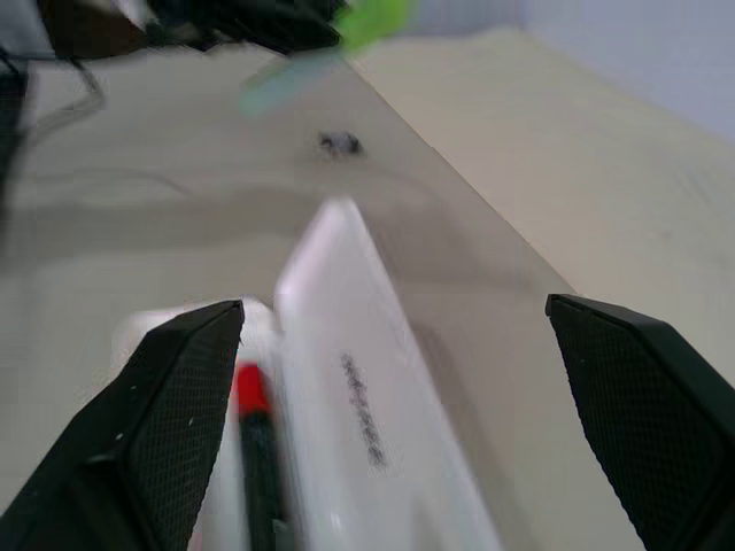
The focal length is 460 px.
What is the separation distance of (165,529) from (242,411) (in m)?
0.172

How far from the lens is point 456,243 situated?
0.374 meters

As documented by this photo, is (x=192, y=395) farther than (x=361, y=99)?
No

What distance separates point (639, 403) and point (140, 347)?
79 mm

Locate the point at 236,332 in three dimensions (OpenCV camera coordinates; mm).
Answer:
(-27, 12, 98)

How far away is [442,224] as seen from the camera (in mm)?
391

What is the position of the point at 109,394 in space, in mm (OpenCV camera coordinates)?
(-35, 17, 63)

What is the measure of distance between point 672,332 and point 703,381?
1.2cm

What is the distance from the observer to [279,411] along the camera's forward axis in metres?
0.238

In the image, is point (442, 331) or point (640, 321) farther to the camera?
point (442, 331)

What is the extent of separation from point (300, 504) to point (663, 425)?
0.601 ft

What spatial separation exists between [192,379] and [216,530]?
0.167 metres

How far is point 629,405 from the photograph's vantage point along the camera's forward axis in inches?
2.84

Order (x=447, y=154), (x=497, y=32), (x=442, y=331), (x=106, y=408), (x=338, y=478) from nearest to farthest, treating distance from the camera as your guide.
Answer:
1. (x=106, y=408)
2. (x=338, y=478)
3. (x=442, y=331)
4. (x=447, y=154)
5. (x=497, y=32)

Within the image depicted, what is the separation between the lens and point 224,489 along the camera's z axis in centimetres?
21.4

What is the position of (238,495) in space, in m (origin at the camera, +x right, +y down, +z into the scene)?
(-0.057, 0.103, 0.212)

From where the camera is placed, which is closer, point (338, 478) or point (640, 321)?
point (640, 321)

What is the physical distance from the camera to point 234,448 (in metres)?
0.225

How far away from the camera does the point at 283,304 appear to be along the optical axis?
27.1 centimetres

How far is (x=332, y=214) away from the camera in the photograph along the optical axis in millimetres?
240

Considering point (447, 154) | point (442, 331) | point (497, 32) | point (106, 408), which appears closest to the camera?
point (106, 408)

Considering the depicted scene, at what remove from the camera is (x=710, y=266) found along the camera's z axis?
37.6 centimetres

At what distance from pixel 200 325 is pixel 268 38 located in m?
0.206
